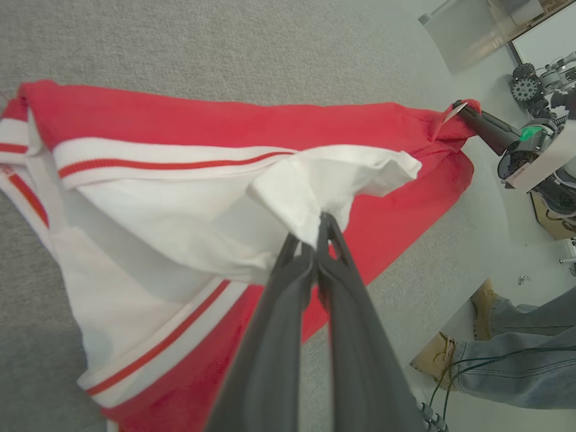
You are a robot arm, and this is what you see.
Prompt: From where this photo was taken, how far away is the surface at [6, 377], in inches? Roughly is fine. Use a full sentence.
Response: The camera is separated from the surface at [6, 377] by 4 in.

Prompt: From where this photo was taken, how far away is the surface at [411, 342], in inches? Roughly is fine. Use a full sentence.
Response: The camera is separated from the surface at [411, 342] by 11 in.

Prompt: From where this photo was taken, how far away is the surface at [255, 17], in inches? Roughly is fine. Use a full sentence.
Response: The camera is separated from the surface at [255, 17] by 9 in.

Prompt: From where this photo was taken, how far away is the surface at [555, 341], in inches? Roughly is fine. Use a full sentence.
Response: The camera is separated from the surface at [555, 341] by 23 in.

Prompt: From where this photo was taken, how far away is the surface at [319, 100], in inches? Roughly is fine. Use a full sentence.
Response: The camera is separated from the surface at [319, 100] by 10 in.

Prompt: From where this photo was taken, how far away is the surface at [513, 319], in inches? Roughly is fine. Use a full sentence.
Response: The camera is separated from the surface at [513, 319] by 33 in.

